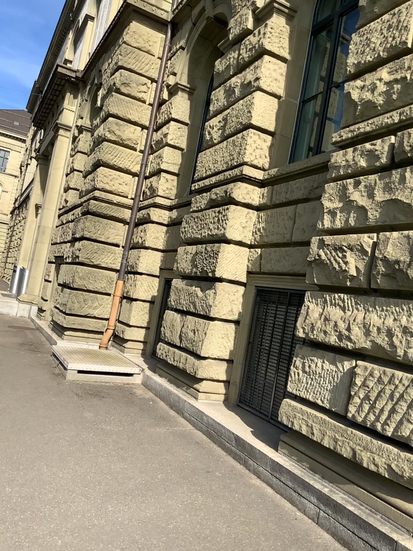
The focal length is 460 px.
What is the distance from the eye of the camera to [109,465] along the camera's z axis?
3793mm

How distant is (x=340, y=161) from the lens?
4.19 m

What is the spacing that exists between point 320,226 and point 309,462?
205 cm

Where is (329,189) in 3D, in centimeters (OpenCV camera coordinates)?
(113, -73, 420)

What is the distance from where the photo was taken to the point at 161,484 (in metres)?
3.63

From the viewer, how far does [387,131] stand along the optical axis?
377 centimetres

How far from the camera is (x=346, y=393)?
3.55 m

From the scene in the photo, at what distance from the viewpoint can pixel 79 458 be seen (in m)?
3.80

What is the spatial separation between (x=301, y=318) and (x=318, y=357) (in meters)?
0.40

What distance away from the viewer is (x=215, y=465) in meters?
4.21

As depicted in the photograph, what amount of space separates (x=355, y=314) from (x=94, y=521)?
2.38 metres

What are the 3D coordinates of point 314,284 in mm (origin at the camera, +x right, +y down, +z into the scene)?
(991, 133, 4191)

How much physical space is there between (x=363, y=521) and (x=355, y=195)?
8.18 feet

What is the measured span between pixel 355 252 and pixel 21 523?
10.1ft

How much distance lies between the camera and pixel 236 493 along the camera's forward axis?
12.2 feet

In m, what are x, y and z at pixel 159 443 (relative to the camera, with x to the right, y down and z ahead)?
(-0.45, 1.70, 4.47)

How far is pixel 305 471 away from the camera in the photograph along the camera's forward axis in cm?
376
